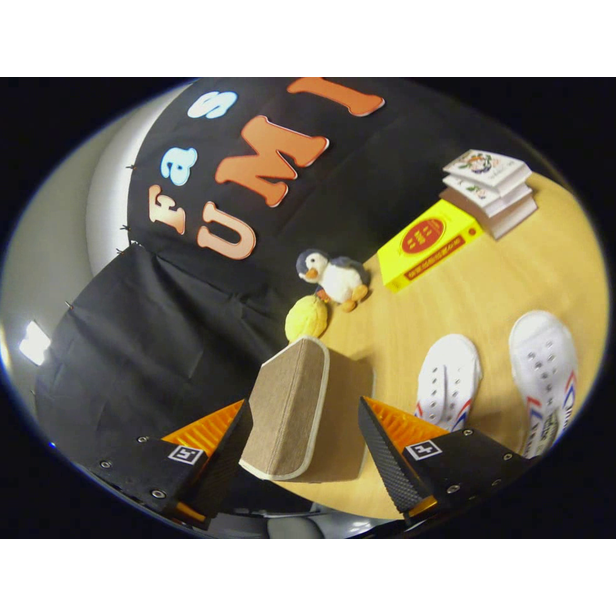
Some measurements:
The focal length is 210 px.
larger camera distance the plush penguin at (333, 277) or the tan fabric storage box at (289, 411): plush penguin
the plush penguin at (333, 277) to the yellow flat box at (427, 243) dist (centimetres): 26.7
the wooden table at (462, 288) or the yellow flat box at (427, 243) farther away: yellow flat box
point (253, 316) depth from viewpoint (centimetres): 113.4
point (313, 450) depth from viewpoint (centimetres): 21.0
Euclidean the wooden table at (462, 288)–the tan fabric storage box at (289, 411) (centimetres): 36.3
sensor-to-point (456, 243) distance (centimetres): 33.6
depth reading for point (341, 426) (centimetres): 27.6
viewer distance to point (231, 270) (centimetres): 102.9
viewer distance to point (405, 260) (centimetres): 44.1
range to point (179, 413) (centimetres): 78.2
